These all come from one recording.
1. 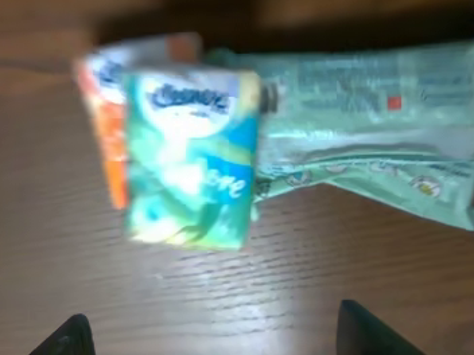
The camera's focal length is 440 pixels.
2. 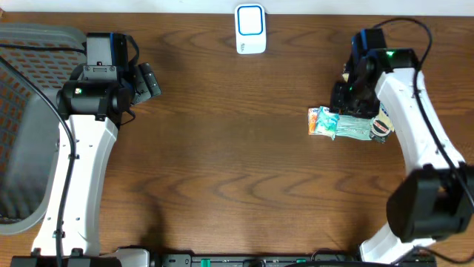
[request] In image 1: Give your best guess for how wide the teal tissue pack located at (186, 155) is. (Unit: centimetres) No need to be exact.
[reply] Roughly 5 centimetres
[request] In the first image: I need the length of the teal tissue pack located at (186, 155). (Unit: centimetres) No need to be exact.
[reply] Roughly 7 centimetres
